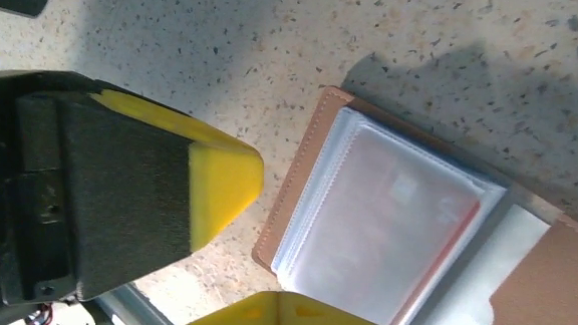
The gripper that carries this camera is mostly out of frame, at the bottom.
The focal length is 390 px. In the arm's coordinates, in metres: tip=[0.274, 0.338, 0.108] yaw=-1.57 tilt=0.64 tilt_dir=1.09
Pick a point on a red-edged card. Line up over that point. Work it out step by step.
Red-edged card: at (392, 223)
Spot straight below the gripper: (387, 221)
Offset right in the picture: about 0.002 m
Offset up in the picture: about 0.000 m
Picture right, in the arm's axes = (cos(yaw), sin(yaw)) = (cos(-1.57), sin(-1.57)) = (0.001, -1.000)
Picture up, in the arm's axes = (-sin(yaw), cos(yaw)) = (1.000, 0.001)
Move = offset right * picture right + offset up * picture up = 0.002 * (0.001, -1.000) + 0.000 * (1.000, 0.001) = (0.000, -0.002) m
Target = tip + move = (0.274, 0.338) + (0.000, -0.002) = (0.274, 0.336) m
Distance to move = sqrt(0.000^2 + (-0.002)^2) = 0.002 m
Lined up before moving (within 0.02 m)? 0.002 < 0.02, so yes
